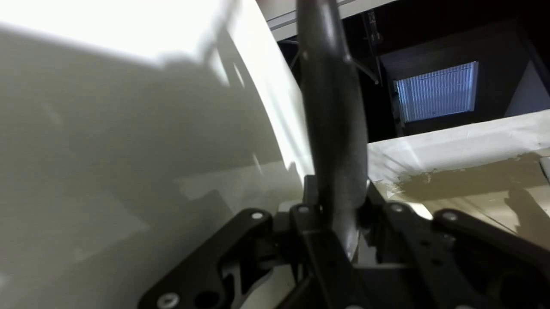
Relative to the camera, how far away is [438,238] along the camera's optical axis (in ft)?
0.33

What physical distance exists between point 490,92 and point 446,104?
1.556ft

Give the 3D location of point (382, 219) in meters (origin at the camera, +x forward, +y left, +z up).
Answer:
(0.121, -0.040, -0.025)

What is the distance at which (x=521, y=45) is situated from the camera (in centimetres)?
279.7

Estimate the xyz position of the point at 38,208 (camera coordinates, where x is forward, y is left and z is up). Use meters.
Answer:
(0.071, 0.054, -0.012)

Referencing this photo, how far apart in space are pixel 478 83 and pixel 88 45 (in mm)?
4092

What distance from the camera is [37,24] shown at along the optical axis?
7.8 cm

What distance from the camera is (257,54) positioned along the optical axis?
20.4 centimetres

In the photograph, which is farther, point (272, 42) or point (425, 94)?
point (425, 94)

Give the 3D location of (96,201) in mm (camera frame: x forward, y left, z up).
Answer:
(84, 48, -12)

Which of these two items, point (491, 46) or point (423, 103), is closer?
point (491, 46)

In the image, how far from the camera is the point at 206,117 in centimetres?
14.0

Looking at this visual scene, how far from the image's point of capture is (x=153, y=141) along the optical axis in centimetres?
10.7

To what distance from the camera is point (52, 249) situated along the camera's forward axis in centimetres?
7.3

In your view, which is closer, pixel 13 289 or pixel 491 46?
pixel 13 289

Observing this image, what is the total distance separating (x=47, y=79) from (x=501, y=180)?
78.1cm

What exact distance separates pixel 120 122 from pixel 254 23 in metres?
0.14

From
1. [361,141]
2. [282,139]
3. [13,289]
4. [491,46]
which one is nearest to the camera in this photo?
[13,289]

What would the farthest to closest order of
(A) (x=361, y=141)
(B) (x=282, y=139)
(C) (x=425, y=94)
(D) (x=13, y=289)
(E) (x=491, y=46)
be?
(C) (x=425, y=94) > (E) (x=491, y=46) > (B) (x=282, y=139) > (A) (x=361, y=141) > (D) (x=13, y=289)

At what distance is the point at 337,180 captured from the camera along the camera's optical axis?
0.386ft

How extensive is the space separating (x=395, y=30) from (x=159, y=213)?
3.08 metres

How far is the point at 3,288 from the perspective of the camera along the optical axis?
0.06 meters
